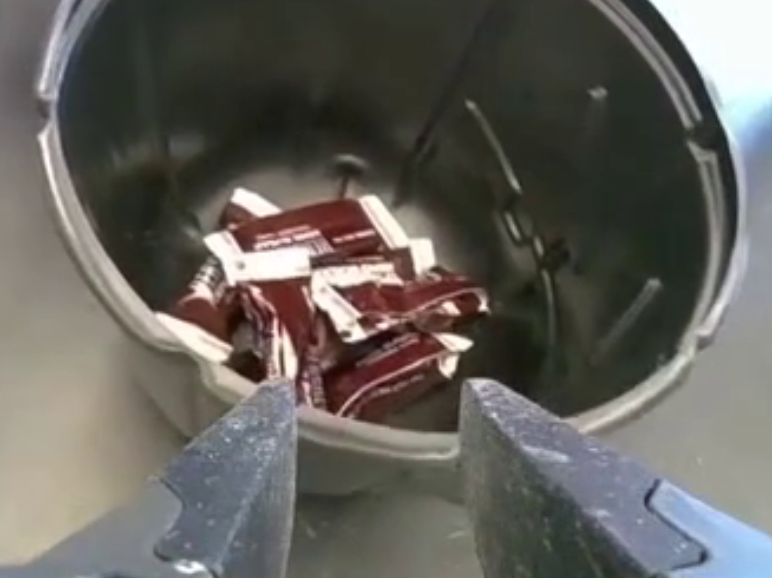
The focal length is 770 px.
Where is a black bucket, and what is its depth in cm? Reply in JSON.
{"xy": [348, 36], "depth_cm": 25.4}
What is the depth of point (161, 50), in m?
0.226
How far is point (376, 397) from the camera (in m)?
0.270
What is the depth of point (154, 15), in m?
0.215
